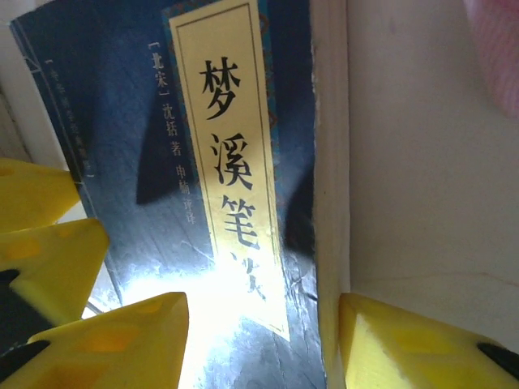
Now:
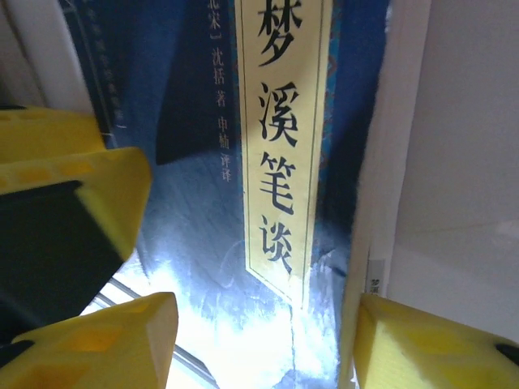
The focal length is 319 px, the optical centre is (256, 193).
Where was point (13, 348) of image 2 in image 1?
on the gripper
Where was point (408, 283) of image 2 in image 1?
hidden
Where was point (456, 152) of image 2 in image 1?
[379, 204]
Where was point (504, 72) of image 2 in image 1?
[412, 129]
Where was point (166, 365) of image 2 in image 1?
on the gripper
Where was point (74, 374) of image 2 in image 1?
on the gripper
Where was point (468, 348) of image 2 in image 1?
on the gripper
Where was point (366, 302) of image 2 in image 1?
on the gripper
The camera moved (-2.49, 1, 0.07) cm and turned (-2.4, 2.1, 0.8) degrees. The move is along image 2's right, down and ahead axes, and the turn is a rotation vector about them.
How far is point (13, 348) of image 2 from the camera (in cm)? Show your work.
Match in image 1: it moves with the camera, so can't triangulate
Estimated depth ~ 6.2 cm
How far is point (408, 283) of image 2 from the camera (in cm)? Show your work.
Match in image 1: hidden, so can't triangulate
Estimated depth ~ 11.1 cm
